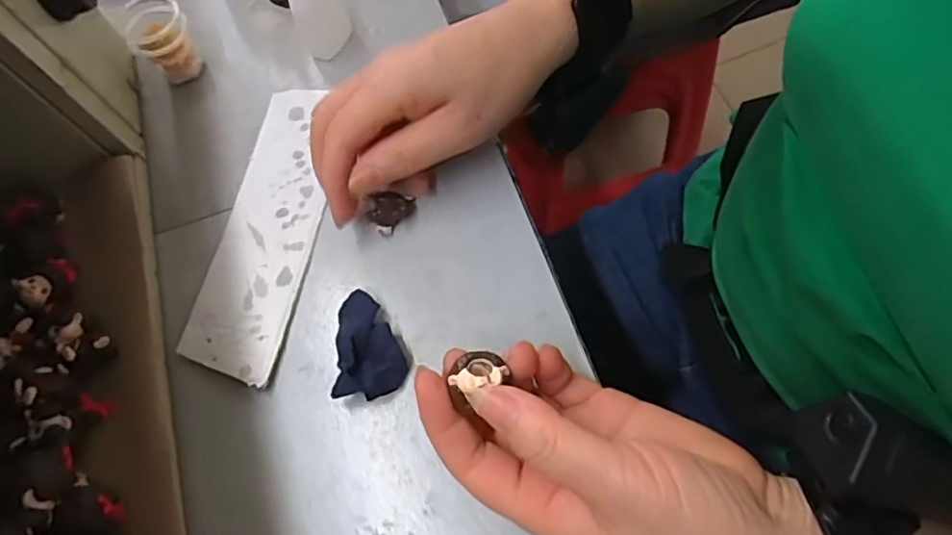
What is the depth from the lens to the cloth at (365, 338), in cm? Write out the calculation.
Opposite edges: (367, 292), (367, 400)
True size across the view ≈ 5.4 cm
Size in the image = 400 - 292 = 108 px
Focal length ≈ 580 px
Depth = focal length * true size / size in the image = 580 * 5.4 / 108 = 29.0 cm
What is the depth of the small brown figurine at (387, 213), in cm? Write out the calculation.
Opposite edges: (364, 213), (413, 213)
True size across the view ≈ 2.7 cm
Size in the image = 413 - 364 = 49 px
Depth = focal length * true size / size in the image = 580 * 2.7 / 49 = 32.0 cm
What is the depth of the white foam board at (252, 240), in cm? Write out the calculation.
Opposite edges: (326, 91), (220, 371)
True size across the view ≈ 17.1 cm
Size in the image = sqrt((326 - 220)^2 + (371 - 91)^2) = 299 px
Depth = focal length * true size / size in the image = 580 * 17.1 / 299 = 33.2 cm
